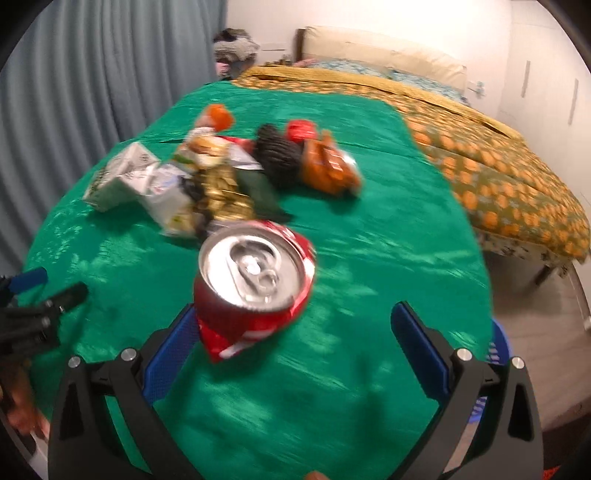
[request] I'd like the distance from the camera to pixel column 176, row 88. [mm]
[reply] 1215 millimeters
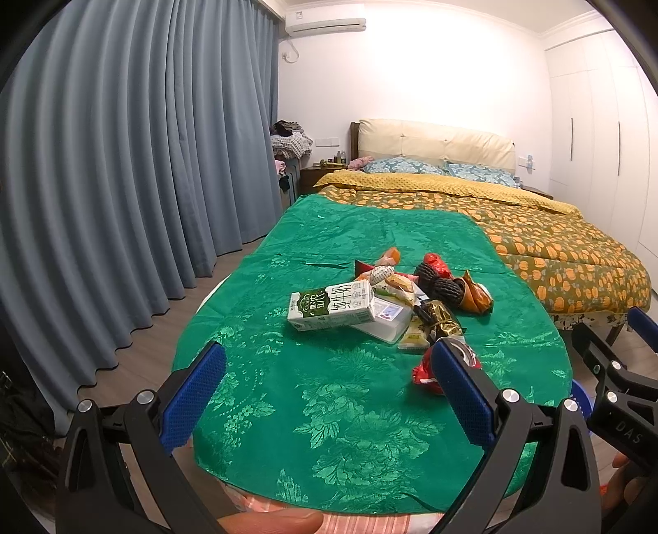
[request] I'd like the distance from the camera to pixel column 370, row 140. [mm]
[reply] 2173 millimeters
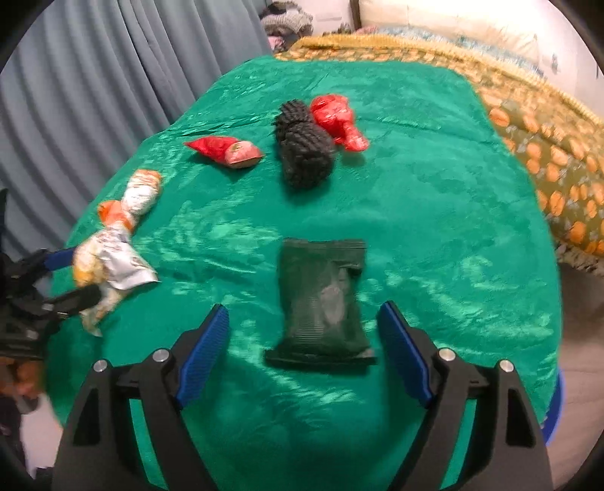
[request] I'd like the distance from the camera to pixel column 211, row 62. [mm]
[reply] 1111 millimeters
